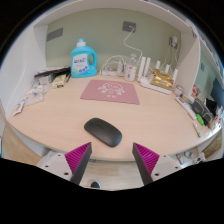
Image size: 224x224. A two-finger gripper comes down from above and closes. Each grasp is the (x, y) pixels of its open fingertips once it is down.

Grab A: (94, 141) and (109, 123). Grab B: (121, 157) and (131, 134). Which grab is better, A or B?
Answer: A

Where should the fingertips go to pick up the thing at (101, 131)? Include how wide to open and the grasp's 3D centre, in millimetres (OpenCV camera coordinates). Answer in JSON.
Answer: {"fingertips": [[90, 140], [107, 120]], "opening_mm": 84, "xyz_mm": [-35, 52, 246]}

